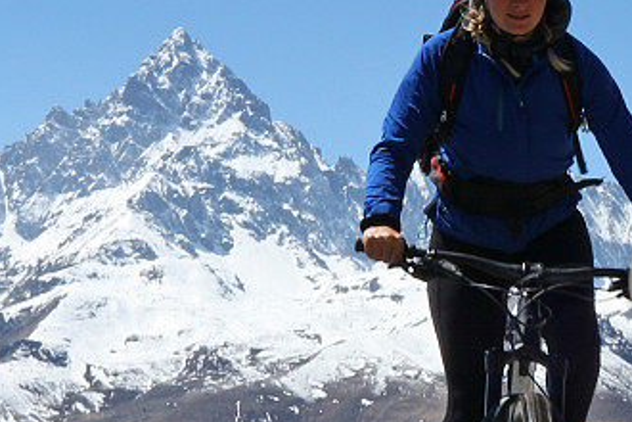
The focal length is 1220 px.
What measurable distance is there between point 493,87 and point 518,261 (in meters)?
1.32

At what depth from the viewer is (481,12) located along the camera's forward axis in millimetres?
8607

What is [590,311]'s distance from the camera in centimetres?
887

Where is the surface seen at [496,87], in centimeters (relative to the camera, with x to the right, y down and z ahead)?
(126, -86, 858)

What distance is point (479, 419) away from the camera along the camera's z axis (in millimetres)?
9152

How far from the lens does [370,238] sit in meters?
8.06

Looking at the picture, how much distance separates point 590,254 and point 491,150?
1069 mm

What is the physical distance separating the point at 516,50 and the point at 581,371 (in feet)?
7.83

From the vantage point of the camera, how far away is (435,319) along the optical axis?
9351 millimetres

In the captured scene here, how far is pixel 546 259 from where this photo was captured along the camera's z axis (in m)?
8.97

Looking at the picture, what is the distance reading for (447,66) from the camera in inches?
341

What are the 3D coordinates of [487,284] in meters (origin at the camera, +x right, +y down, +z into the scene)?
(1.17, 0.51, 8.36)

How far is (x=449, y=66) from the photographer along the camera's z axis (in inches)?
341

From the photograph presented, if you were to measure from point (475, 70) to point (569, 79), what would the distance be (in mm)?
692

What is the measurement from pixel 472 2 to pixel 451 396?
2860 mm

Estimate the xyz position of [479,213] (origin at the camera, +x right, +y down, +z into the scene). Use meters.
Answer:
(1.19, 0.02, 8.94)

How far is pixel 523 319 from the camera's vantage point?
8327 millimetres

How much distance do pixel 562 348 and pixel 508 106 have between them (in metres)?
1.80
